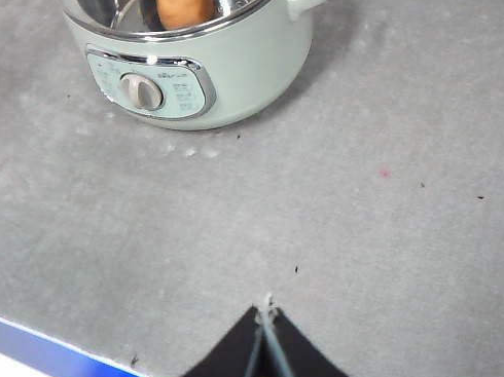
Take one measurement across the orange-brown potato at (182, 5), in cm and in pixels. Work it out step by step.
Actual span ≈ 5.7 cm
Opposite edges: (156, 5), (213, 5)
Span in pixels = 213 − 156 = 57 px
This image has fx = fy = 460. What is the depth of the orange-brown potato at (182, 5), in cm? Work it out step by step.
Depth = focal length × actual span ÷ span in pixels = 460 × 5.7 ÷ 57 = 46.0 cm
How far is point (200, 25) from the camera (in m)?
0.376
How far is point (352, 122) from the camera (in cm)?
48.4
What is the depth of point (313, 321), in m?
0.397
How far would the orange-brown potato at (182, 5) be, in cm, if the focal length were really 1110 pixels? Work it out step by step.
Depth = focal length × actual span ÷ span in pixels = 1110 × 5.7 ÷ 57 = 111.0 cm
